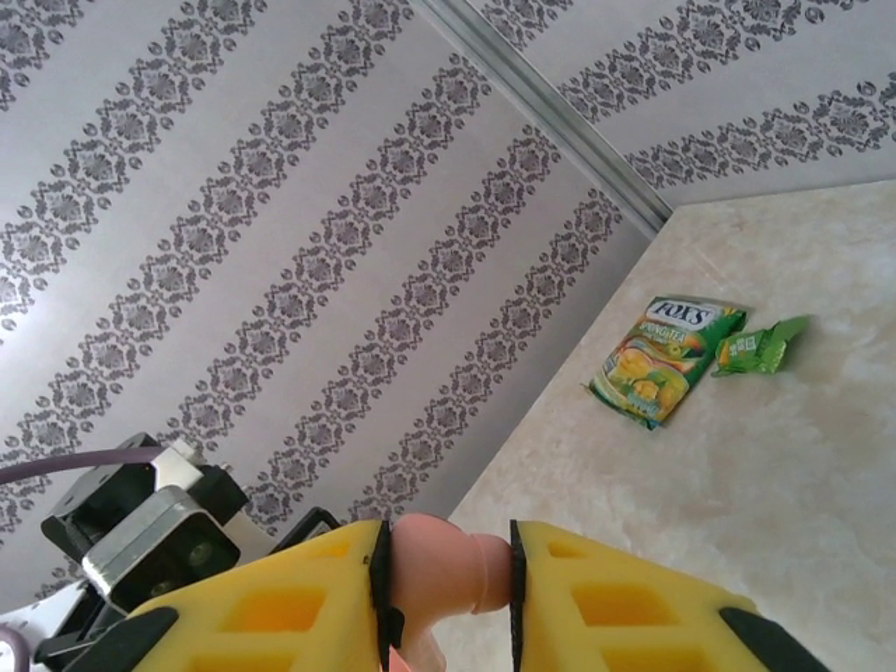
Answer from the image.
1. Can you tell how far the candy packet located at [667, 350] is from the camera?
Around 56.5 cm
2. Can you tell how far the small green foil sachet located at [758, 350] is from the camera?
Around 47.1 cm
3. Would the candy packet located at [667, 350] make it through a 30 cm-wide passage? Reply YES or NO.
YES
4. Can you estimate how far the small green foil sachet located at [758, 350] is from the candy packet located at [667, 350]?
Around 10.3 cm
